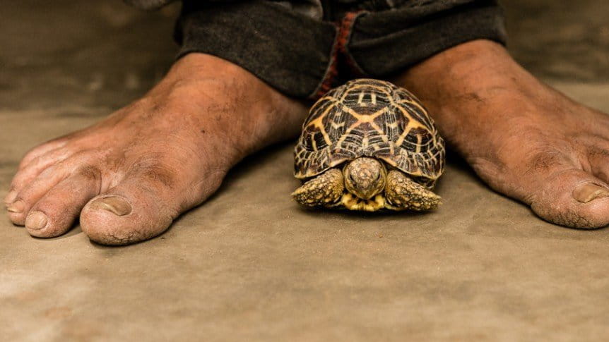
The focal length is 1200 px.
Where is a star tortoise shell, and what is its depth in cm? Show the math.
Pixel: (371, 131)
Opposite edges: (303, 127), (441, 138)
Apparent size = √((441 - 303)² + (138 - 127)²) = 138 px
Actual size ≈ 13.0 cm
Distance = focal length · actual size / apparent size = 1200 · 13.0 / 138 = 113.0 cm
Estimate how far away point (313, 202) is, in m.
1.111
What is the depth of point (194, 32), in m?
1.242
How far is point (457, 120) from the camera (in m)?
1.209
